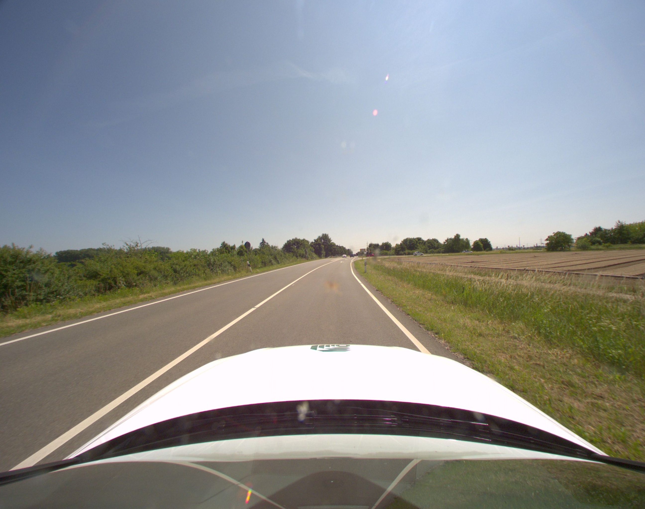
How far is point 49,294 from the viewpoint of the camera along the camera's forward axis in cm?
833

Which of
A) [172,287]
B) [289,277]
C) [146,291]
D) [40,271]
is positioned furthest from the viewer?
[289,277]

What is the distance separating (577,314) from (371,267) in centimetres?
2256

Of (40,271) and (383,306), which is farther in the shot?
(40,271)

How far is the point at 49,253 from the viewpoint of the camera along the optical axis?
28.6ft

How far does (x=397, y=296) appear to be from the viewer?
882 cm

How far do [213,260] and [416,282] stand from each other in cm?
1572

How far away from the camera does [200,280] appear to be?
15137 mm

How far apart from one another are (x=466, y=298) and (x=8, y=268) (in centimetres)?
1430

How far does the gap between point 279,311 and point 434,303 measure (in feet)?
15.6

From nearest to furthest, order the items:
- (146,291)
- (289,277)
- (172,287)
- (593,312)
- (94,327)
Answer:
1. (593,312)
2. (94,327)
3. (146,291)
4. (172,287)
5. (289,277)

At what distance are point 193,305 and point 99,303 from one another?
3927 mm

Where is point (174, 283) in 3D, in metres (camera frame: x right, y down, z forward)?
(-8.87, 1.76, 13.98)

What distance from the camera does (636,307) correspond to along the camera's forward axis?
400 cm

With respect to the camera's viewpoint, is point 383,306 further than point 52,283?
No

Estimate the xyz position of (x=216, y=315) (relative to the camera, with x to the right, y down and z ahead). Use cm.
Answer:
(-284, 160, 621)

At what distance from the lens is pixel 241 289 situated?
10819 millimetres

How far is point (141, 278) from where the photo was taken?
1194 centimetres

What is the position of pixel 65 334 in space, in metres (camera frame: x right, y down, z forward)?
(-5.20, 1.59, 4.80)

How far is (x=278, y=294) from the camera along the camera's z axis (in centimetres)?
924

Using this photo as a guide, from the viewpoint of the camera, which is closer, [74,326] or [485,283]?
[74,326]

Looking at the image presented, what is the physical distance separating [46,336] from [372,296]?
8107 mm

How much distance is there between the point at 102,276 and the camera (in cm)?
1060
